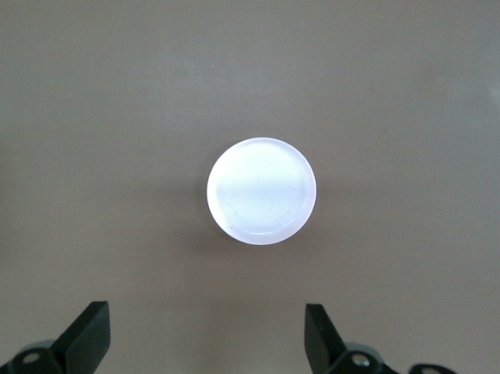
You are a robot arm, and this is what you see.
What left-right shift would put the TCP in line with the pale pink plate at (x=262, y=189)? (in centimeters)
6.7 cm to the right, more or less.

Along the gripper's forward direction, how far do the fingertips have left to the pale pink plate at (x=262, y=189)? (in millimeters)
About 419 mm, forward only.

